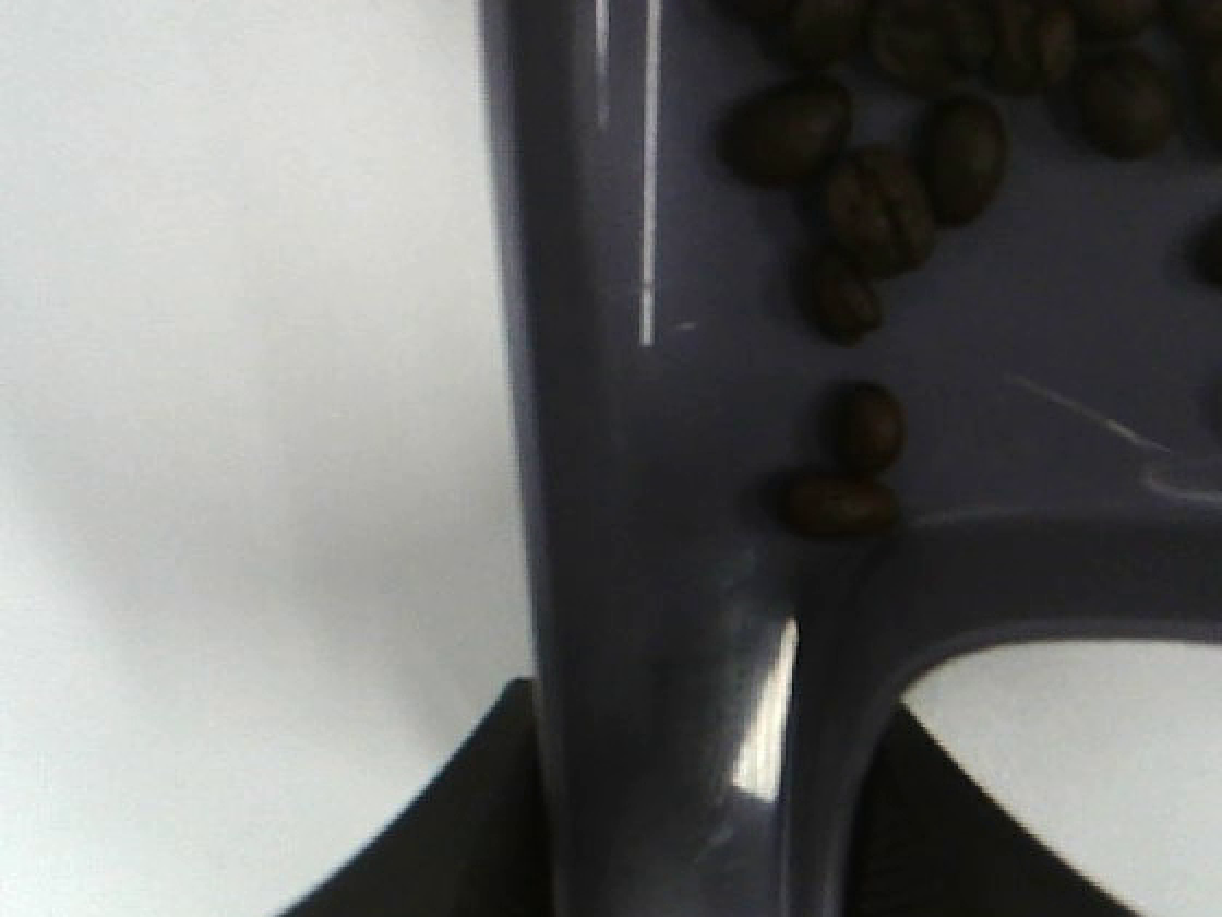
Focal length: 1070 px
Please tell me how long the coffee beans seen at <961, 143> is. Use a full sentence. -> The real-world length of the coffee beans seen at <961, 143> comes to approximately 0.5 in.
